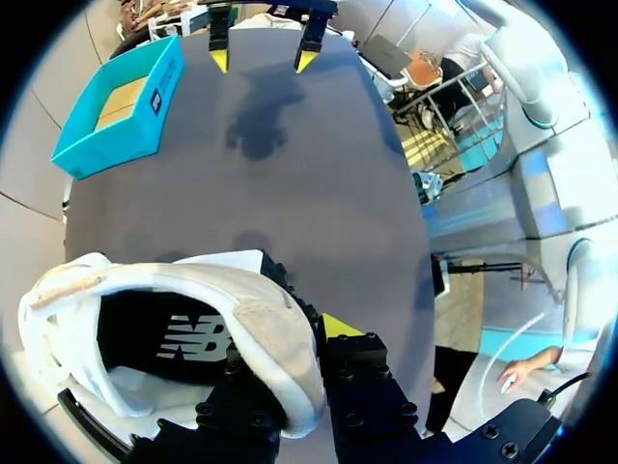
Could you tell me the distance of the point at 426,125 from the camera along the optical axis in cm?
168.8

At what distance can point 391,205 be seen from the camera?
1.515 feet

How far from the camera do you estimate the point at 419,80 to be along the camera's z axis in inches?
45.00

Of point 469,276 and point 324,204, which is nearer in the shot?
point 324,204

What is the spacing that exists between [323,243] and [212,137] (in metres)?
0.335

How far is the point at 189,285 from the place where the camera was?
77mm

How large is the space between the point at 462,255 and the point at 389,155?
56.9 centimetres

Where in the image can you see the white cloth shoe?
(275,333)

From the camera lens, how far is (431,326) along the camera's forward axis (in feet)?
1.454

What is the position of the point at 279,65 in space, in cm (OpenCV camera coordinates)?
(-8.6, -52.9, 46.2)

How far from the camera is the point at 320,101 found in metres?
0.467

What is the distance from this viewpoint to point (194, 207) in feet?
1.154

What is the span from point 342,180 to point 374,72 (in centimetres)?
126.5

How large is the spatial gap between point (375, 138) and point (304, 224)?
319 mm

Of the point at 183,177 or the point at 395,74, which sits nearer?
the point at 183,177

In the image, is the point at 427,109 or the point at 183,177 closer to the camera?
the point at 183,177

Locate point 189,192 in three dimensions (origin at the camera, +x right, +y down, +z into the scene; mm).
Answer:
(-234, -87, 353)

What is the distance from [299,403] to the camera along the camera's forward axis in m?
0.055
